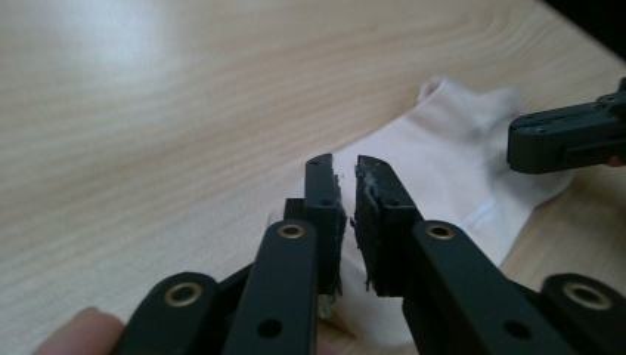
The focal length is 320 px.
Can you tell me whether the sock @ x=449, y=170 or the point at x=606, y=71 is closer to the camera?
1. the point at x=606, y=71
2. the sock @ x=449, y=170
2
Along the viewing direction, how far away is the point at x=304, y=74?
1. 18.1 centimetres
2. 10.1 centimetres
1
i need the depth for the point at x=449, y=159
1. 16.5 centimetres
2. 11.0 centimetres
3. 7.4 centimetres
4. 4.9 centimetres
1
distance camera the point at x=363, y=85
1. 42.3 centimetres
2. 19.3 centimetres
2
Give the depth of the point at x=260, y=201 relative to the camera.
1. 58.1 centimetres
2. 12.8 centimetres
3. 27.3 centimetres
2
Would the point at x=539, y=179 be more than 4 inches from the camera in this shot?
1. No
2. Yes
2
